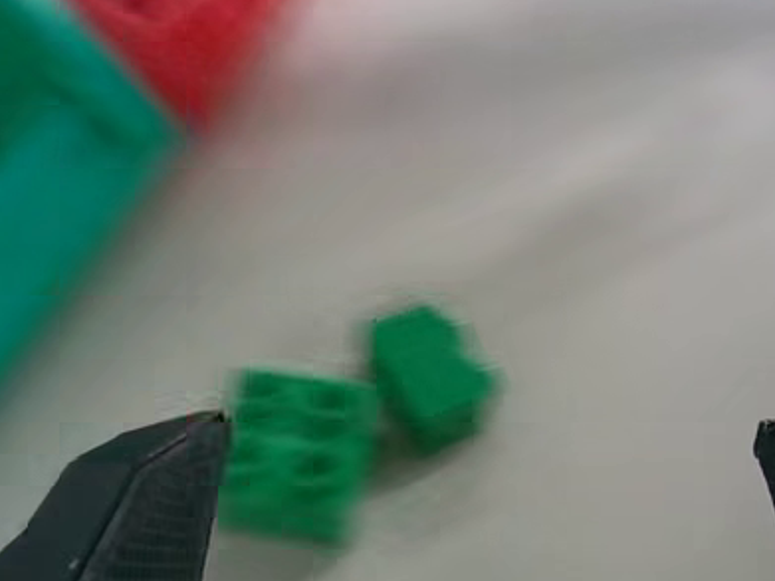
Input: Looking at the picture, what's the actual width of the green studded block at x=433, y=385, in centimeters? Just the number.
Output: 2.3
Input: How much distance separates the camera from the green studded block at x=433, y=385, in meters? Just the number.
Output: 0.178
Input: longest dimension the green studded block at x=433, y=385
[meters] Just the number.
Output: 0.035
